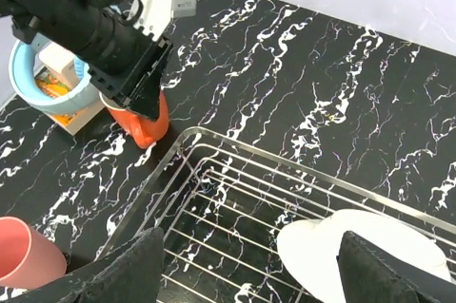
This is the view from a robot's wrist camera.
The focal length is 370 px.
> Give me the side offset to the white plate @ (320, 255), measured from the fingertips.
0.065 m to the right
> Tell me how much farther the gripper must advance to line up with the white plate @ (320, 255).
around 0.094 m
